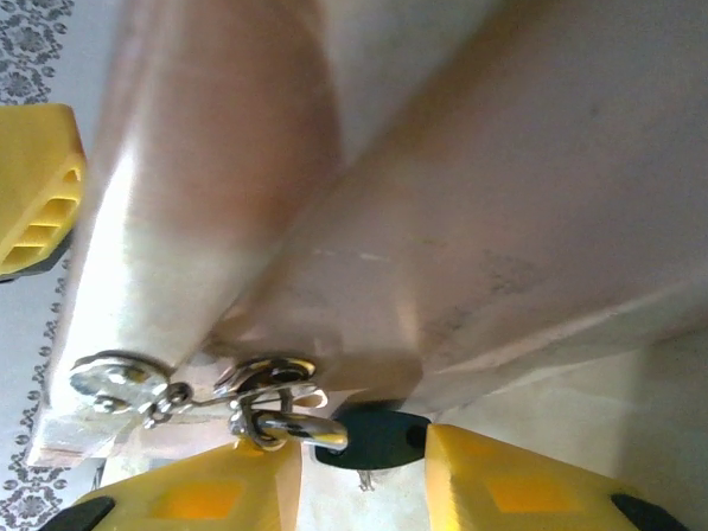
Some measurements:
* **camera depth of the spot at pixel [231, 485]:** 70 millimeters
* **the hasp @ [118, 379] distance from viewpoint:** 62 millimeters
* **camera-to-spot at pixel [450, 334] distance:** 74 millimeters
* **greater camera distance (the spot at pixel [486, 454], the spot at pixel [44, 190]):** the spot at pixel [44, 190]
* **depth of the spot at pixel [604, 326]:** 74 millimeters
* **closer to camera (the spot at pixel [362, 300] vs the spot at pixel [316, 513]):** the spot at pixel [362, 300]
